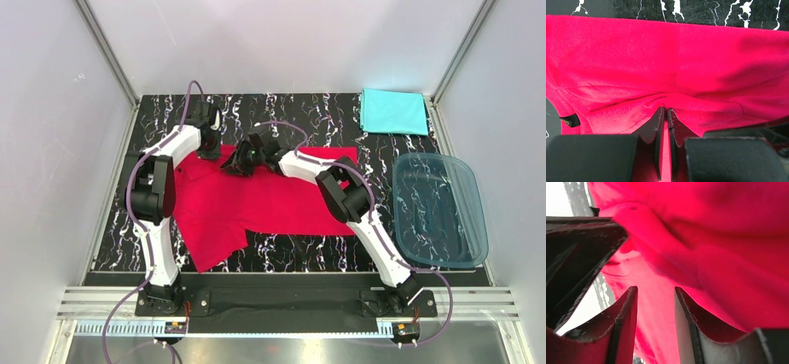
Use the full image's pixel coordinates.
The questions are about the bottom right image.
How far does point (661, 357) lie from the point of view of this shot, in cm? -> Close to 26.9 centimeters.
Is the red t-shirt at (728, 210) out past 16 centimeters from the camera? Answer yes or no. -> No.
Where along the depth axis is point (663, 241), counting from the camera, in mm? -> About 133 millimeters from the camera.
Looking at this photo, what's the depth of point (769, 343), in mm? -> It's roughly 34 millimeters from the lens.
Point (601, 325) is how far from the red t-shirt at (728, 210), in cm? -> The distance is about 7.1 centimeters.
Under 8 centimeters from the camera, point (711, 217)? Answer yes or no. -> No.
